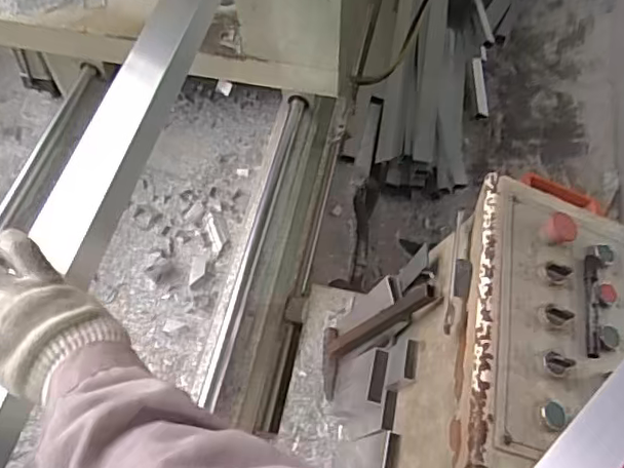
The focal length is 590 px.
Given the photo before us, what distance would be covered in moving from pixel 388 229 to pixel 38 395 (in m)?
1.192

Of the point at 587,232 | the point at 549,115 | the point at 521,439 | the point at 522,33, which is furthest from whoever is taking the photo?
the point at 522,33

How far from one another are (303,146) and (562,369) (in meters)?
0.702

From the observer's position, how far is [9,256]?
0.493 metres

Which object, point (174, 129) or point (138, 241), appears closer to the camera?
point (138, 241)

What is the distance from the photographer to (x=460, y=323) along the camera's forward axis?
28.26 inches

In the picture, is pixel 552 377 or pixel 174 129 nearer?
pixel 552 377

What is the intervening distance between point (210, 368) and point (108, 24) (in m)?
0.699

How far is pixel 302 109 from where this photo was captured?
1.152 meters

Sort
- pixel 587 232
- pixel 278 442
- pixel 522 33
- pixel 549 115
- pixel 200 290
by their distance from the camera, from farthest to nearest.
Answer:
1. pixel 522 33
2. pixel 549 115
3. pixel 200 290
4. pixel 278 442
5. pixel 587 232

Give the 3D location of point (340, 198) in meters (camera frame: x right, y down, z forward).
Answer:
(0.069, -0.087, 1.433)

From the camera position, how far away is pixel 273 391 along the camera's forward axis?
37.60 inches

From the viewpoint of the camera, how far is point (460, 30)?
6.713 ft

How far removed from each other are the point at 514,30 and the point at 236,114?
1.247 m

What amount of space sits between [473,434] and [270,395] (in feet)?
1.495

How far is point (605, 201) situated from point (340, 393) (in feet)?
3.784

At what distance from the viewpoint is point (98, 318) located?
490mm

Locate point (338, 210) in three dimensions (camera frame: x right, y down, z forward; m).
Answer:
(0.064, -0.056, 1.416)

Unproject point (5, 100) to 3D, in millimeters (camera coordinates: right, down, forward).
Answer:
(-943, -413, 1843)

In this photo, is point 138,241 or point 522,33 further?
point 522,33

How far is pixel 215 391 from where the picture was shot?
0.889 meters

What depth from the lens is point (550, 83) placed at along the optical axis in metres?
1.894

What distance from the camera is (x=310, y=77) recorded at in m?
1.121
